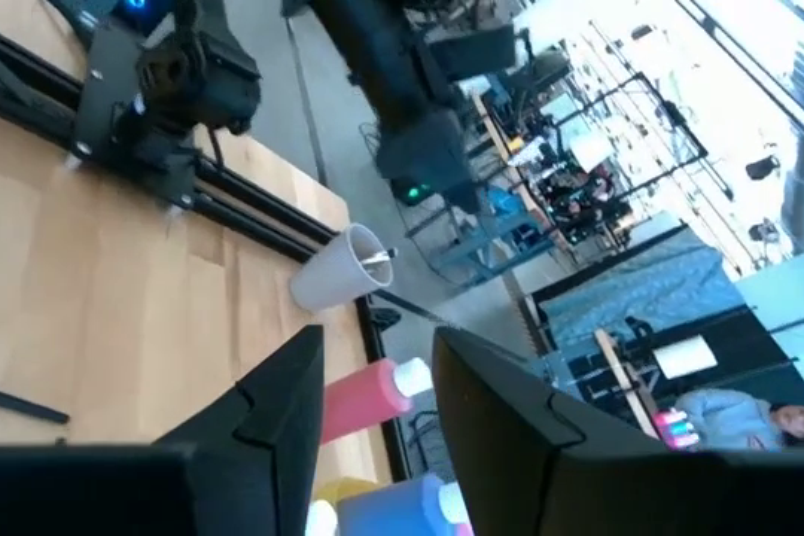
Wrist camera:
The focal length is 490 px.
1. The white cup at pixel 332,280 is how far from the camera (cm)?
57 cm
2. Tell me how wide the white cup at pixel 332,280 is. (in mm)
69 mm
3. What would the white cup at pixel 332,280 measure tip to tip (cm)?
13 cm
